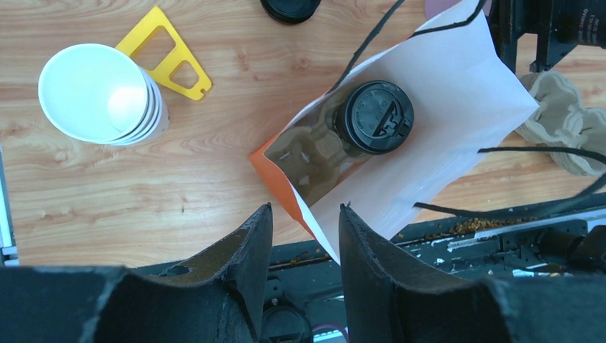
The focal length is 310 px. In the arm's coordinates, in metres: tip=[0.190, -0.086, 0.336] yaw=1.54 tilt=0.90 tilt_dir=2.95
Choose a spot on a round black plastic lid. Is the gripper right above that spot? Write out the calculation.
Round black plastic lid: at (375, 113)
Spot straight below the gripper: (263, 184)
Gap right in the picture ≈ 0.123 m
Gap up in the picture ≈ 0.089 m
Picture right, in the arm's axes = (cos(yaw), sin(yaw)) = (cos(1.54), sin(1.54)) = (0.031, 1.000)
Picture up, in the arm's axes = (-sin(yaw), cos(yaw)) = (-1.000, 0.031)
Move = gap right × picture right + gap up × picture up = 0.123 × (0.031, 1.000) + 0.089 × (-1.000, 0.031) = (-0.085, 0.126) m
Goal = tip + move = (0.190, -0.086) + (-0.085, 0.126) = (0.105, 0.040) m
Length of the move = √((-0.085)² + 0.126²) = 0.152 m
Lined up (within 0.02 m)? 0.152 ≥ 0.02, so no
